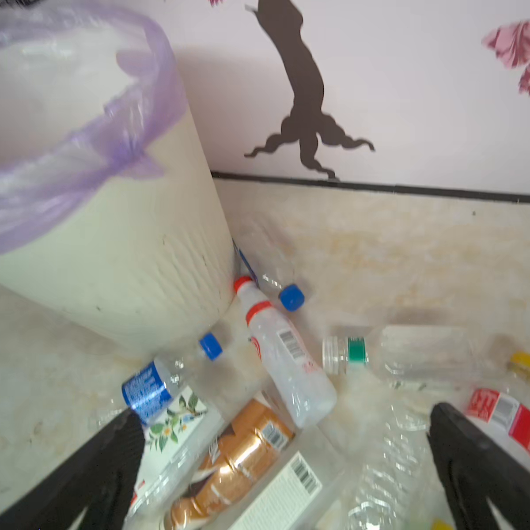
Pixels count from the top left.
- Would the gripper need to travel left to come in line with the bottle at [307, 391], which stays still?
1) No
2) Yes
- 1)
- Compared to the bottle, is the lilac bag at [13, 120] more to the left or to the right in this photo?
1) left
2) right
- 1)
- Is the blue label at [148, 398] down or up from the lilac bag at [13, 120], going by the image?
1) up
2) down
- 2)
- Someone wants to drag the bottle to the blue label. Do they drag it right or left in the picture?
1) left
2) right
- 1)
